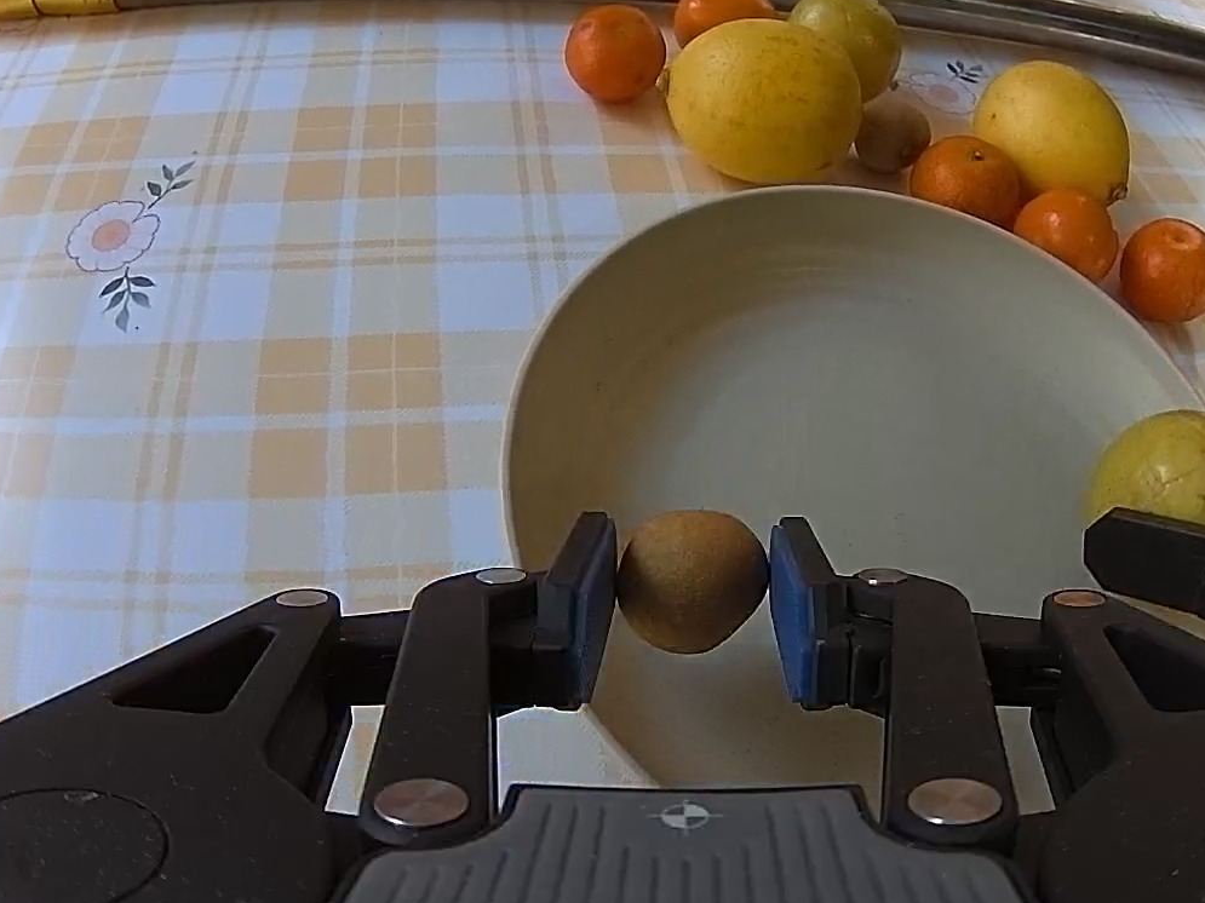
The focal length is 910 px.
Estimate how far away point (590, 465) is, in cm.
20.5
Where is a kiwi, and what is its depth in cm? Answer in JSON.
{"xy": [693, 570], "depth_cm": 14.0}
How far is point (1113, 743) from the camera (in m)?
0.065
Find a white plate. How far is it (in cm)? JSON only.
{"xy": [882, 368], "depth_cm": 25.1}
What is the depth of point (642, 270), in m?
0.233
